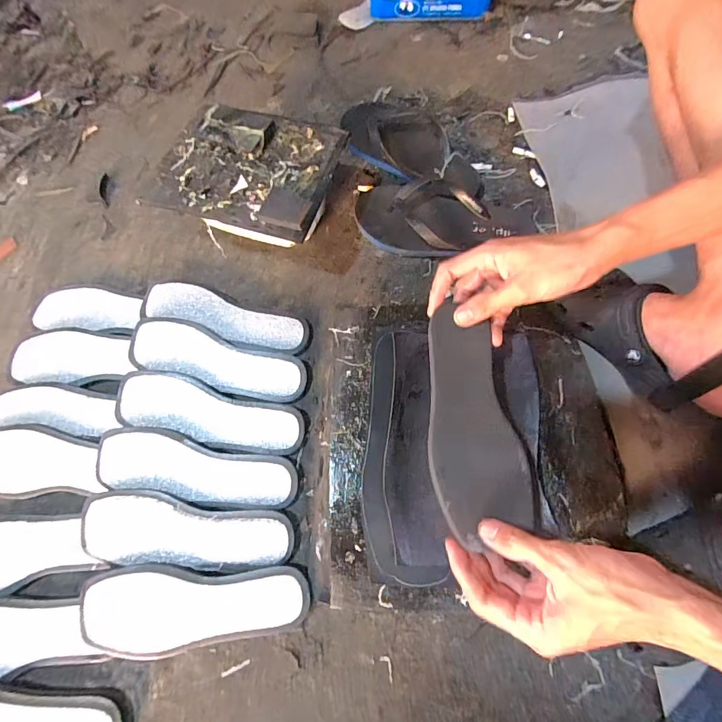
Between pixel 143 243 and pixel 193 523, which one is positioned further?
pixel 143 243

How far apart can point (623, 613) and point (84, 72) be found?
1.107 metres

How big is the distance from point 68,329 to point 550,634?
0.634 metres

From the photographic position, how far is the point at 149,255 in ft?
1.943

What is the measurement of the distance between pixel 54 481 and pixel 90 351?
0.552 feet

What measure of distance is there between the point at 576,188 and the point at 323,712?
0.718 m

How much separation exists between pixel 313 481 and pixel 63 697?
32.2cm

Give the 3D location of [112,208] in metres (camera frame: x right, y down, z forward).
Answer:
(-0.396, -0.243, 0.630)

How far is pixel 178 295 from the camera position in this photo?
0.542 metres

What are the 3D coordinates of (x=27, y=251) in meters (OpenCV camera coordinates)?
(-0.514, -0.170, 0.610)

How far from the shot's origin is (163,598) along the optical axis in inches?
16.31

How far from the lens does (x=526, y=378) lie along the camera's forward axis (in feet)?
1.442

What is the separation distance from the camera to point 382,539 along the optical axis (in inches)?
15.88

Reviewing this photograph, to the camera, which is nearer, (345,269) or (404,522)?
(404,522)

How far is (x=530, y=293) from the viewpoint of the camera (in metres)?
0.362

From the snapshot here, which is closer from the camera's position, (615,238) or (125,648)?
(615,238)

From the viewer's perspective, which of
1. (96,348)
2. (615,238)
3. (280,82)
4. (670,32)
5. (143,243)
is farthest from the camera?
(280,82)

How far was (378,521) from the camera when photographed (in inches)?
15.97

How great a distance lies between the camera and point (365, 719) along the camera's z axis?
390 millimetres

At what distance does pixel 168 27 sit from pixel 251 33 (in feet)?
0.500

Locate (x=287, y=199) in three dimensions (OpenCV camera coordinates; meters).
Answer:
(-0.090, -0.200, 0.487)

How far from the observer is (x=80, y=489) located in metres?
0.472

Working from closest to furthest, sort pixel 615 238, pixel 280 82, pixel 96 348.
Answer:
pixel 615 238
pixel 96 348
pixel 280 82
